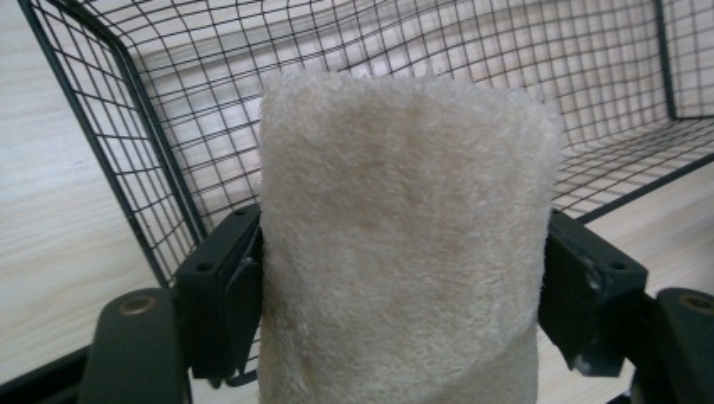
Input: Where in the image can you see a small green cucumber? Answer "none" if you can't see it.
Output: none
